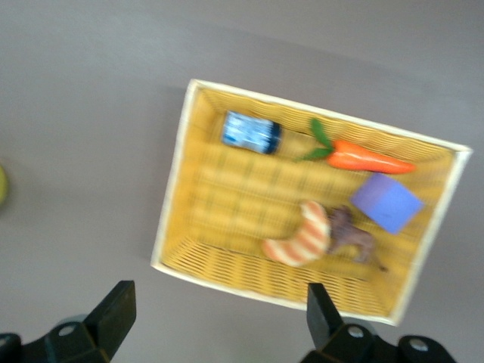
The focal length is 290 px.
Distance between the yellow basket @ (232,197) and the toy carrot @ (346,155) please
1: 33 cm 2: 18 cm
2
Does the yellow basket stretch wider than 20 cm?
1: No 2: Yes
2
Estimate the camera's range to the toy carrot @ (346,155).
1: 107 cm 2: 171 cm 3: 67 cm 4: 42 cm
4
